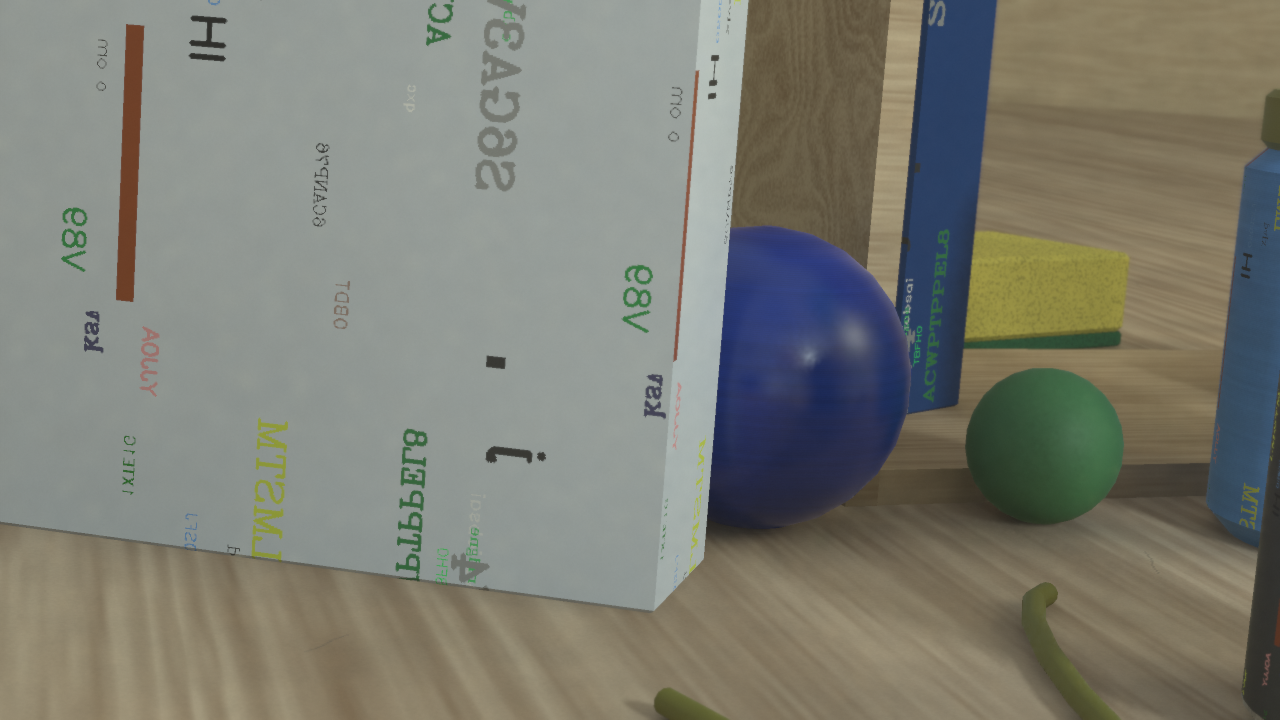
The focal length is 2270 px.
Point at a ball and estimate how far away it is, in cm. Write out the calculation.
Pixel: (1044, 445)
Edge pixels: (965, 446), (1123, 446)
Size in the image = 1123 - 965 = 158 px
True size ~ 3.9 cm
Distance from the camera = focal length * true size / size in the image = 2270 * 3.9 / 158 = 56.0 cm
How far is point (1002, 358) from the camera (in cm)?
80.0
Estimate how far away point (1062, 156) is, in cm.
227.3
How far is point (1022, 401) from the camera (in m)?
0.565
